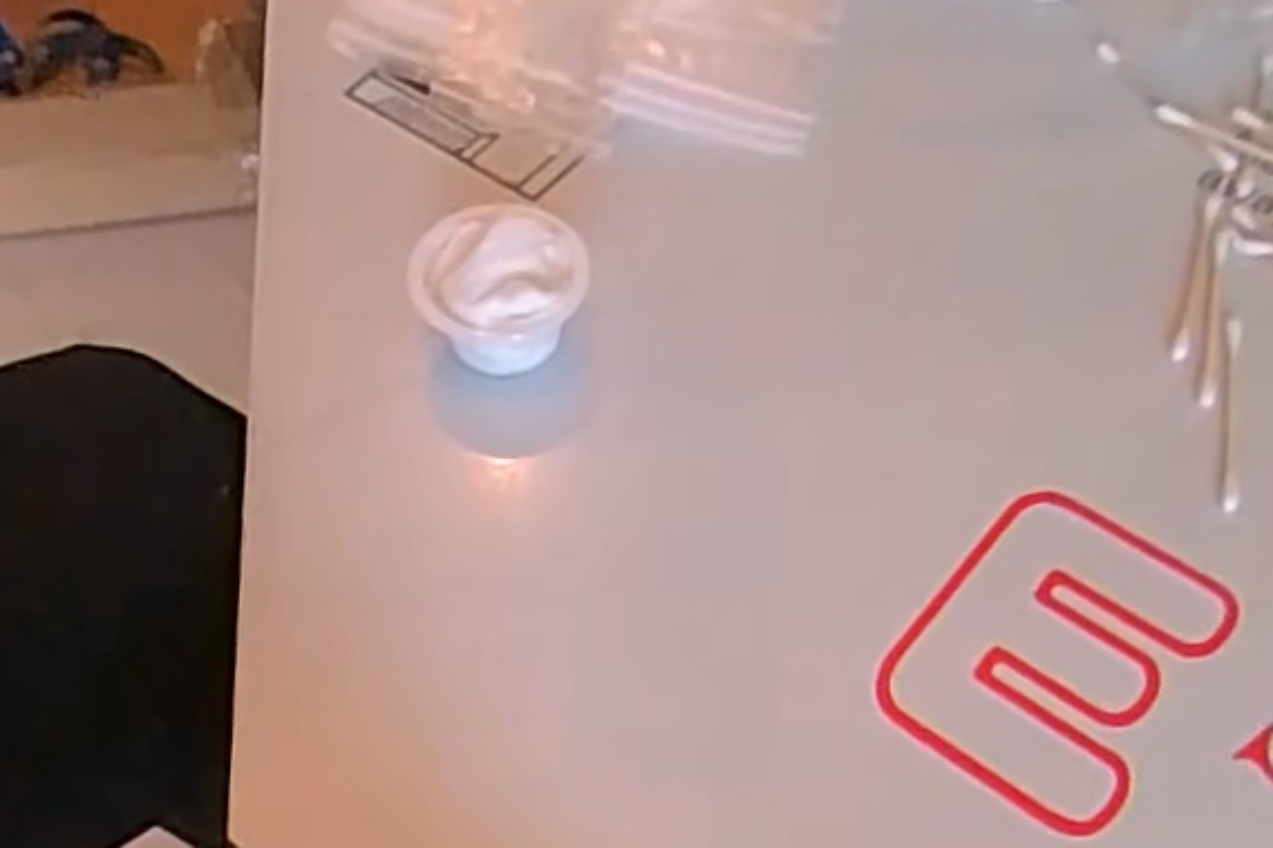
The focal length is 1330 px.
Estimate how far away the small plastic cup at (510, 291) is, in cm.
41.6
